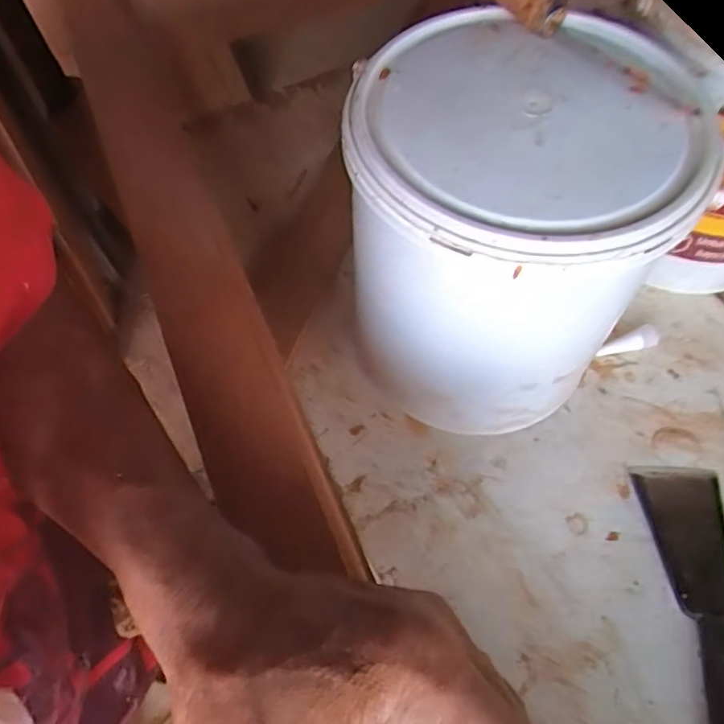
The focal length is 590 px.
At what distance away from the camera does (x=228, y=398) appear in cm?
30.0

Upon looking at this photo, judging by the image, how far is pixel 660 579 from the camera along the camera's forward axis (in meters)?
0.36

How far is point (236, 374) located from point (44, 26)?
0.43 m

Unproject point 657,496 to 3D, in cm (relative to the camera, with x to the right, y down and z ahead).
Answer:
(19.1, 8.7, 38.3)

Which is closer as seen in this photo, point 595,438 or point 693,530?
point 693,530

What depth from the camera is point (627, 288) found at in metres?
0.28

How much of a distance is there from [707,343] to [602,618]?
0.734ft

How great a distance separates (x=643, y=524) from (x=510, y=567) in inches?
3.62

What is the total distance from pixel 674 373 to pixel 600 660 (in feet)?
0.69

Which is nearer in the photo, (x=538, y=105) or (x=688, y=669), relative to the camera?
(x=538, y=105)

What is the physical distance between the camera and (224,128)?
1.837ft

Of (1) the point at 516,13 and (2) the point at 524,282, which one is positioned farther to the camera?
(1) the point at 516,13

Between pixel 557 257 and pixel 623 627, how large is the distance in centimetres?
23.3

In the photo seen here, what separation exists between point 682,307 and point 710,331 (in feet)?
0.09

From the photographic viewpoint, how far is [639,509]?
1.258 ft

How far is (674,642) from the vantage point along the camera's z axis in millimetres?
343

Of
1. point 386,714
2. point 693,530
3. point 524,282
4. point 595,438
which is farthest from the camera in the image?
point 595,438

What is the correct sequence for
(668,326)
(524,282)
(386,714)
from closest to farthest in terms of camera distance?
(386,714)
(524,282)
(668,326)

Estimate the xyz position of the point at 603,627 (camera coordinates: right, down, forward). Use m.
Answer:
(0.141, 0.155, 0.347)

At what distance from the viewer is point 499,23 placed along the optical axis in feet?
1.05

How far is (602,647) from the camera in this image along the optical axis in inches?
13.46

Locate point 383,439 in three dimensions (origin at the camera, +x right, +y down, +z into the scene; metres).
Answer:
(0.015, 0.054, 0.410)

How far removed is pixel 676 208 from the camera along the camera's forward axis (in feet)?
0.83
